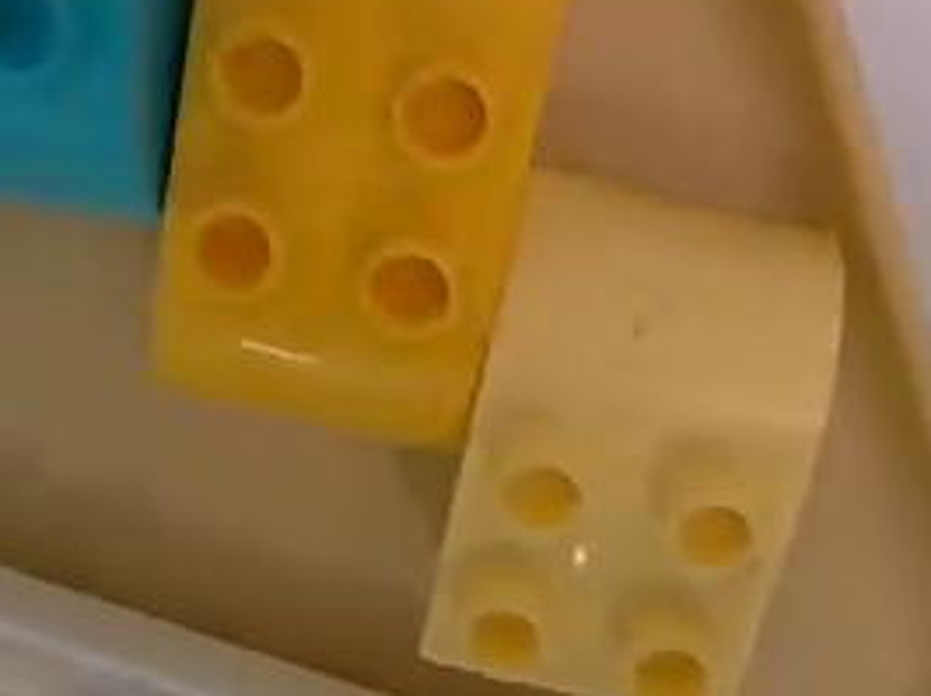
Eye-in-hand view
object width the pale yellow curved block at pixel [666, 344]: 31 mm.
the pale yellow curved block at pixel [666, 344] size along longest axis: 49 mm.
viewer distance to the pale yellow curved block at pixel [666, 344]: 125 mm.
